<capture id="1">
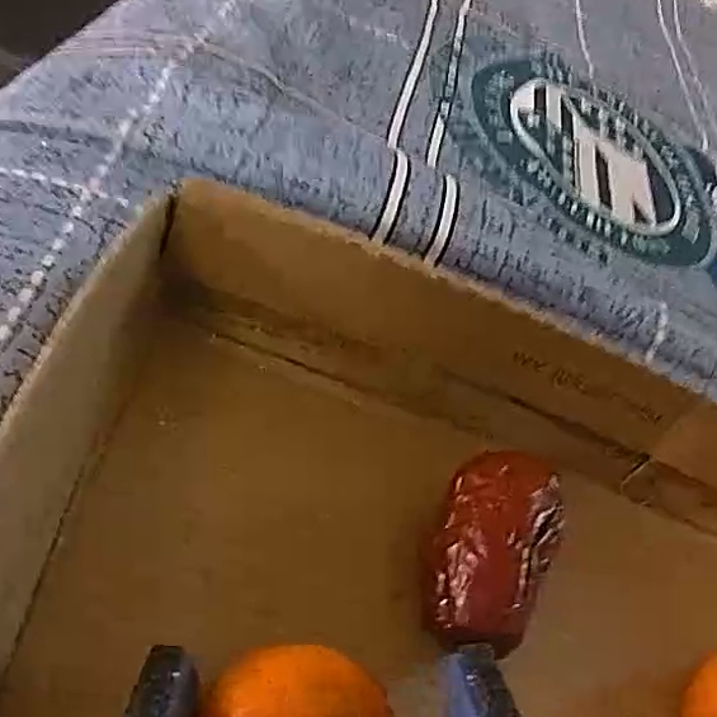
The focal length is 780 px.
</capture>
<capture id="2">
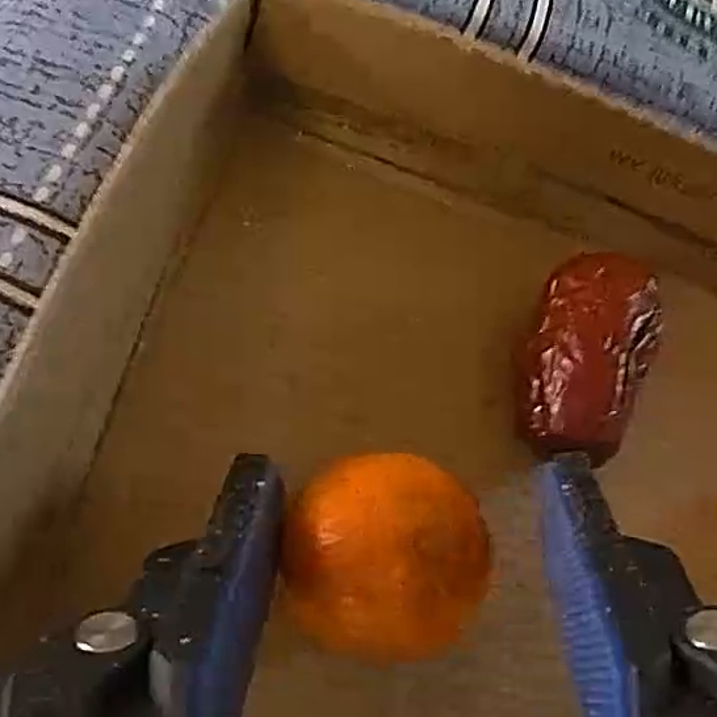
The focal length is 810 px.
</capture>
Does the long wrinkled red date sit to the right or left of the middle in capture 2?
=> right
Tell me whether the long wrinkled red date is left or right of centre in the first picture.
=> right
